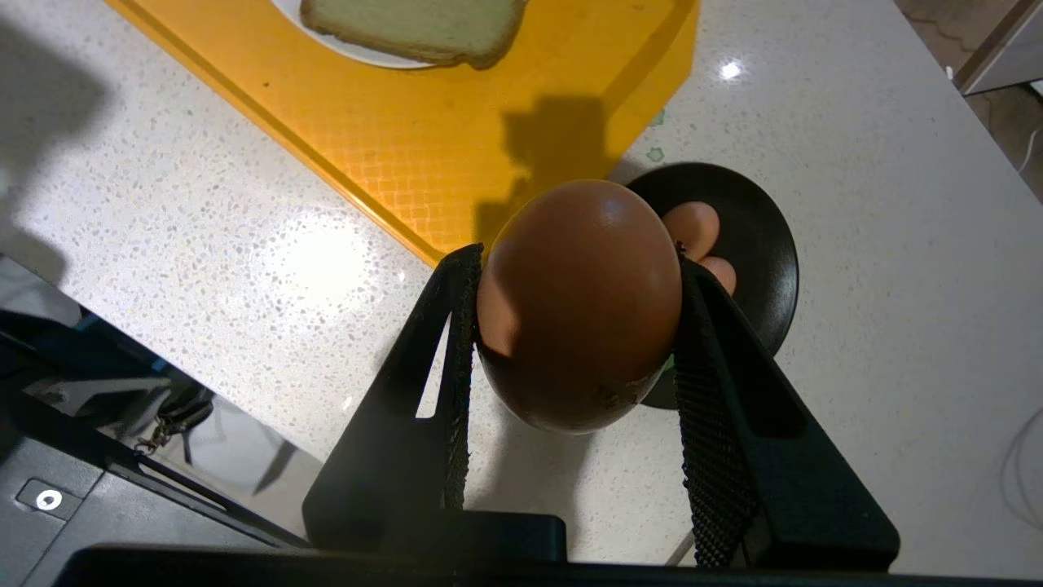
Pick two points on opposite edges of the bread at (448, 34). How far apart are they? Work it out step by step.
Physical span ≈ 11.8 cm
Endpoints: (332, 34), (514, 34)
Apparent span = 514 - 332 = 182 px
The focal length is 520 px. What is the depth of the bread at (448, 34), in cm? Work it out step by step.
Distance from the camera = focal length × physical span / apparent span = 520 × 11.8 / 182 = 33.7 cm
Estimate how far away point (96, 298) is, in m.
0.355
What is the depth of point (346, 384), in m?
0.400
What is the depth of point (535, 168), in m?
0.401
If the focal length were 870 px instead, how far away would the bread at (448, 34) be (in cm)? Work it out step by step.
Distance from the camera = focal length × physical span / apparent span = 870 × 11.8 / 182 = 56.4 cm
